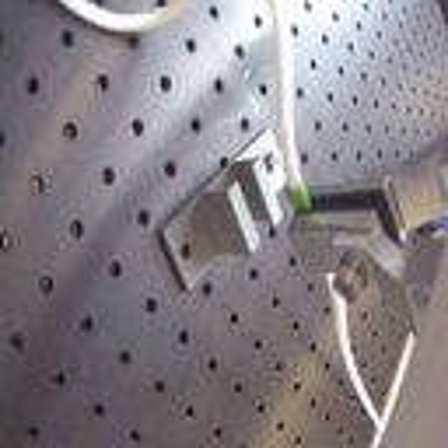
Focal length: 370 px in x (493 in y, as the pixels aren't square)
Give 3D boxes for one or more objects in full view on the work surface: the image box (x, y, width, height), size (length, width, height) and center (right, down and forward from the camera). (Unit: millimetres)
1. gray metal bracket: [161, 133, 123, 154], [86, 30, 29], [9, -8, 200] mm

